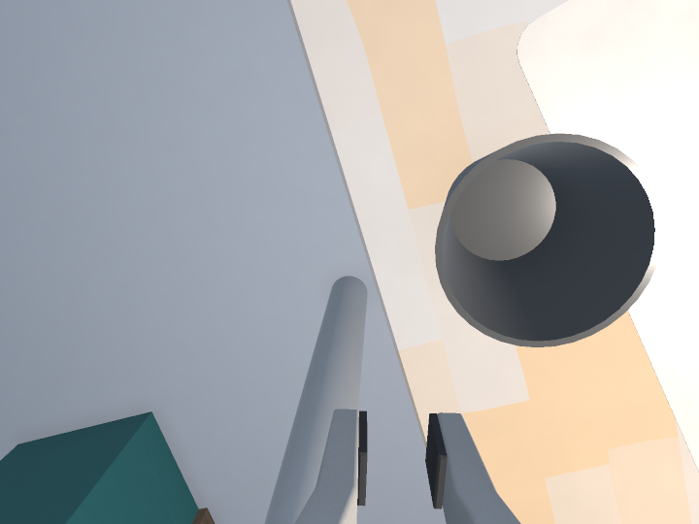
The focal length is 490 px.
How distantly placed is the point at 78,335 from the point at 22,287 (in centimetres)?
18.1

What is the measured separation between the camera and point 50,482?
44.63 inches

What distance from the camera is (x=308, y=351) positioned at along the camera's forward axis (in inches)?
49.18

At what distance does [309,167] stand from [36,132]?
64.0cm

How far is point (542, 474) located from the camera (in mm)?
318

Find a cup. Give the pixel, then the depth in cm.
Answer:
[548,240], 26.3 cm

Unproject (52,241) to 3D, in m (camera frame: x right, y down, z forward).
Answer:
(-0.735, -0.052, 1.204)

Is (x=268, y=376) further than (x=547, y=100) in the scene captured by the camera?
Yes

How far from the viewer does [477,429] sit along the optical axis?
31.1 centimetres

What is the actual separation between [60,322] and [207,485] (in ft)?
2.00

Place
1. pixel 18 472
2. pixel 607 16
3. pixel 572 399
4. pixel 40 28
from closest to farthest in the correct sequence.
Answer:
pixel 607 16
pixel 572 399
pixel 40 28
pixel 18 472

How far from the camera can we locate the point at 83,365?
4.279 ft

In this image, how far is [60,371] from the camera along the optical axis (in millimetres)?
1314

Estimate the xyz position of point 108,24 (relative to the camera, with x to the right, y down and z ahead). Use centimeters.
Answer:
(-52.0, -51.2, 104.7)

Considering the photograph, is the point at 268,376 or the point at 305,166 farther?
the point at 268,376

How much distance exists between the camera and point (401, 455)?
1.32 metres

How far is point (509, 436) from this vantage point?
31.1 centimetres

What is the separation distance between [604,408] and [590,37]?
21.4 centimetres
